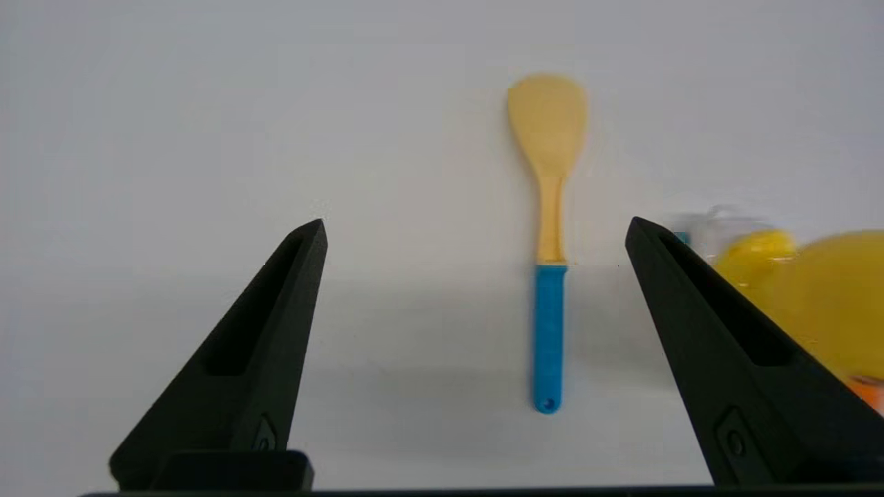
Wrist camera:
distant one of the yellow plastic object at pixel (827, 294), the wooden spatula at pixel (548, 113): the wooden spatula
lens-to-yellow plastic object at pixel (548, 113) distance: 23.3 centimetres
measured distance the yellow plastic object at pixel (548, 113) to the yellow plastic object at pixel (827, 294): 14.4 centimetres
